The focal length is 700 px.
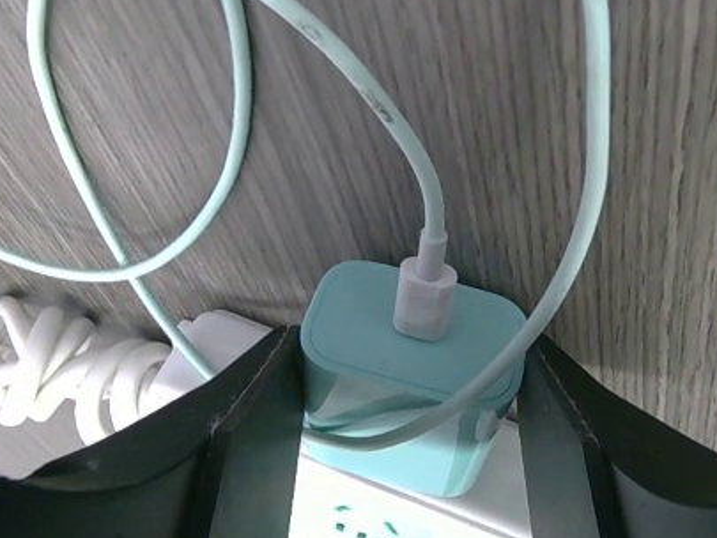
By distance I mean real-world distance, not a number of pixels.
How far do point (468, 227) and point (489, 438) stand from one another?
0.042 m

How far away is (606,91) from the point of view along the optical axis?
0.096 metres

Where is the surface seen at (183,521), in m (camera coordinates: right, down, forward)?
(-0.018, 0.026, 0.074)

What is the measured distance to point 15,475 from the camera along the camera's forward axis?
1.369 feet

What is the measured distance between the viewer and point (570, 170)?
0.368ft

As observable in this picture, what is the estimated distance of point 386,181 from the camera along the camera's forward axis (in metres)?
0.131

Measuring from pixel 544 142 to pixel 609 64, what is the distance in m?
0.018

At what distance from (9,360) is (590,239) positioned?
18.7cm

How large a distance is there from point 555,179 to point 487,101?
18mm

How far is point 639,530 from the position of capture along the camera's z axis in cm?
6.4

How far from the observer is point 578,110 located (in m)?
0.103

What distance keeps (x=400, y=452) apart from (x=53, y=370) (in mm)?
122

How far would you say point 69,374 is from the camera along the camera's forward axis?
8.36 inches

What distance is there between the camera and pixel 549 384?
0.362ft

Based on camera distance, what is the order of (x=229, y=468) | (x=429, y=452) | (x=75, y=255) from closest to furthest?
(x=229, y=468) < (x=429, y=452) < (x=75, y=255)

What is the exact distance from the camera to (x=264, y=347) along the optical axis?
130mm

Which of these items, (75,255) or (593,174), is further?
(75,255)

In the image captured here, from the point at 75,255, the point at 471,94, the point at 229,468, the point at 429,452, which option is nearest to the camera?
the point at 229,468

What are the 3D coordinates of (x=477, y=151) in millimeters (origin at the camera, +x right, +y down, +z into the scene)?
(20, -20, 117)

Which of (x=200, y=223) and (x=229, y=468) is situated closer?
(x=229, y=468)

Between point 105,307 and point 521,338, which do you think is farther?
point 105,307

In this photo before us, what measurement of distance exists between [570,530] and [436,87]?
70 millimetres

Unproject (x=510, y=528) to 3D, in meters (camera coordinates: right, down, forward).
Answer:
(0.035, 0.059, 0.156)
